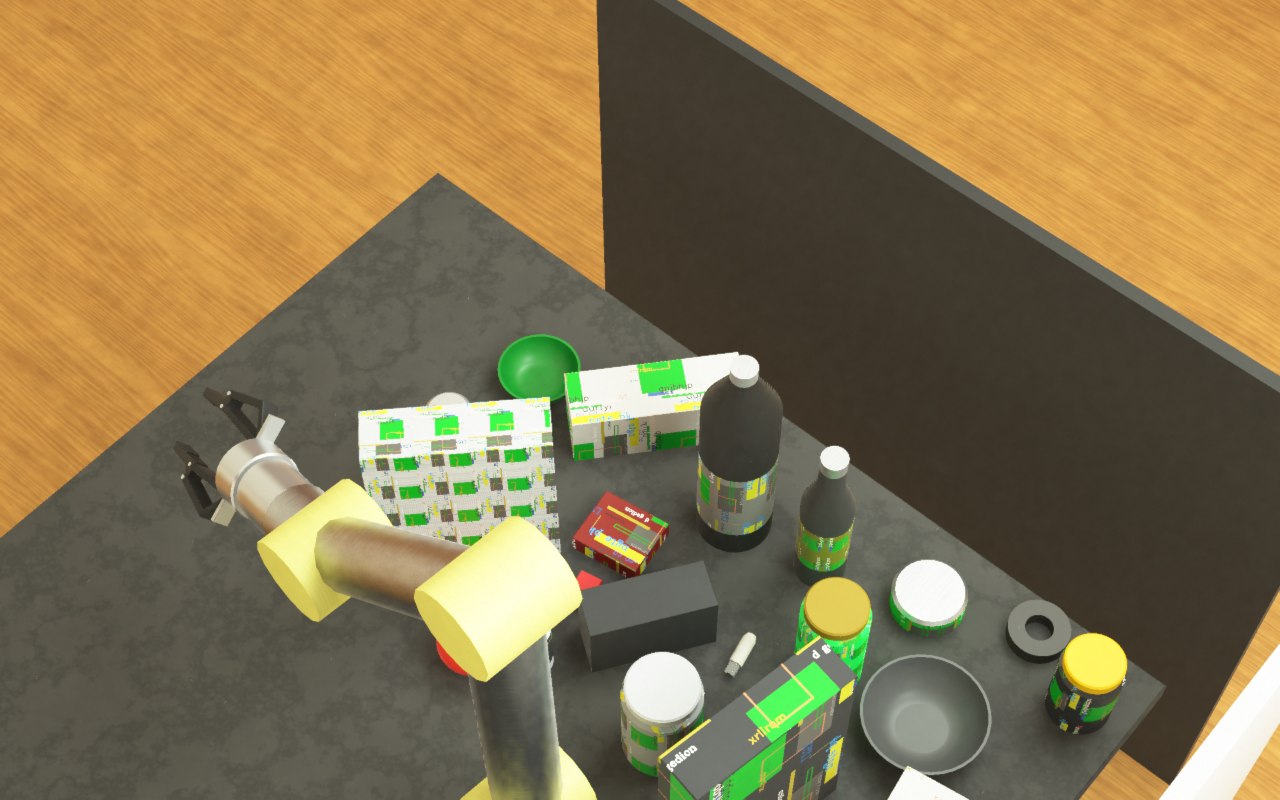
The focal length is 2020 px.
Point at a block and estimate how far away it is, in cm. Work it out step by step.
Location: (648, 615)
Opposite edges: (581, 632), (715, 599)
Apparent size = √((715 − 581)² + (632 − 599)²) = 138 px
Real size ≈ 14.9 cm
Depth = focal length × real size / apparent size = 2020 × 14.9 / 138 = 218.1 cm
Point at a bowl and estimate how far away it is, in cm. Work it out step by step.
Location: (925, 714)
Opposite edges: (880, 669), (971, 760)
Apparent size = √((971 − 880)² + (760 − 669)²) = 129 px
Real size ≈ 13.8 cm
Depth = focal length × real size / apparent size = 2020 × 13.8 / 129 = 216.1 cm
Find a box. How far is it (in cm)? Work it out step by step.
Location: (620, 535)
Opposite edges: (587, 517), (653, 554)
Apparent size = √((653 − 587)² + (554 − 517)²) = 76 px
Real size ≈ 8.8 cm
Depth = focal length × real size / apparent size = 2020 × 8.8 / 76 = 233.9 cm
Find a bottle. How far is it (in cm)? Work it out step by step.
Location: (738, 458)
Opposite edges: (698, 451), (778, 455)
Apparent size = √((778 − 698)² + (455 − 451)²) = 80 px
Real size ≈ 8.7 cm
Depth = focal length × real size / apparent size = 2020 × 8.7 / 80 = 219.7 cm
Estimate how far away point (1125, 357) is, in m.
2.436
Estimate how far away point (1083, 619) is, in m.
2.910
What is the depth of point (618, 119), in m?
2.883
